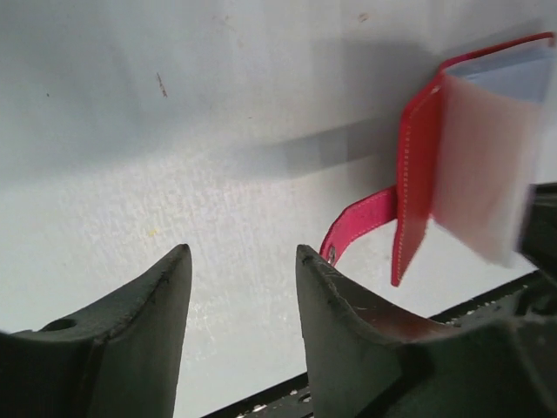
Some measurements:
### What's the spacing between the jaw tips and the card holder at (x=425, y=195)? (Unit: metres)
0.122

